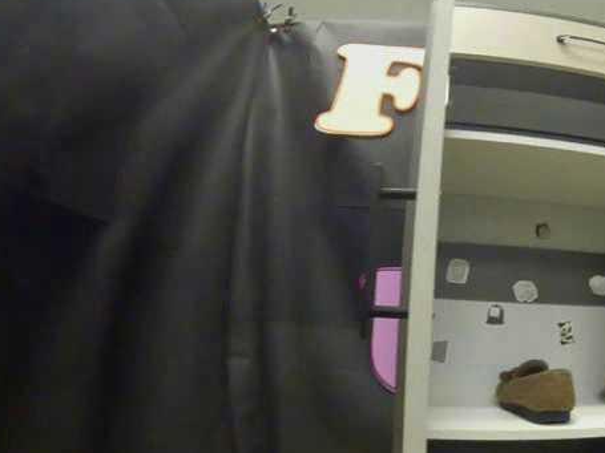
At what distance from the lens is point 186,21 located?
27.35 inches

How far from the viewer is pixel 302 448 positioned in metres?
0.793

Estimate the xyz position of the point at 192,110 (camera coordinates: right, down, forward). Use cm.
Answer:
(-22.2, -24.7, 76.7)

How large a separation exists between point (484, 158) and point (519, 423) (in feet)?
1.460

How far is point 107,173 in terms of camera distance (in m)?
0.574

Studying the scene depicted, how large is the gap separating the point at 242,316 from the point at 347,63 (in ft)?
2.293

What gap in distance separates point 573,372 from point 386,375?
1.223 feet

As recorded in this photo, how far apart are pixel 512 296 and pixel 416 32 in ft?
2.561

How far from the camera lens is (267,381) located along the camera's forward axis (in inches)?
32.60

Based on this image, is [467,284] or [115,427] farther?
[467,284]

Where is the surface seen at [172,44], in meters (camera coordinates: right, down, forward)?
(-0.259, -0.365, 0.672)

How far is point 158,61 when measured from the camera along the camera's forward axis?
64.9 centimetres

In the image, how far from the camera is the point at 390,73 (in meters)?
0.945

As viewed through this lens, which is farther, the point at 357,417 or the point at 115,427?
the point at 357,417

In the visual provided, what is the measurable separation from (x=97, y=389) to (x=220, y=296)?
1.100 ft

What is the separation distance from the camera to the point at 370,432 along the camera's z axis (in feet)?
2.520

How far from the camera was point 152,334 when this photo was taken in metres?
0.654

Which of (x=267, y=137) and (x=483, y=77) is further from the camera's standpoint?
(x=267, y=137)

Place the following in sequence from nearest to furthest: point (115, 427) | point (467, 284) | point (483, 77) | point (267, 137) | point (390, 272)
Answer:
point (115, 427) < point (483, 77) < point (467, 284) < point (390, 272) < point (267, 137)

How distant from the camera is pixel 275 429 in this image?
812 mm

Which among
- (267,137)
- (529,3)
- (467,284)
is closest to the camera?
(467,284)

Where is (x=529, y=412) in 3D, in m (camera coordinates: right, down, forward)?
(0.283, 0.273, 0.440)

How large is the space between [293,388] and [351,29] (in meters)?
0.989
